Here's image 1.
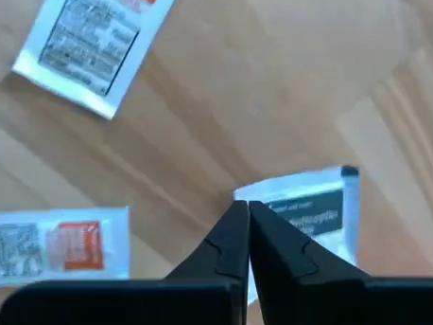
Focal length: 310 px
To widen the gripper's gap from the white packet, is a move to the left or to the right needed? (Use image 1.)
right
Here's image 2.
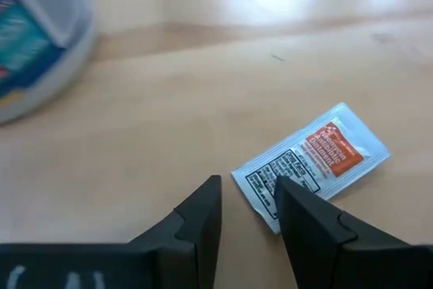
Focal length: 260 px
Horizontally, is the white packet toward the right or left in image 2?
right
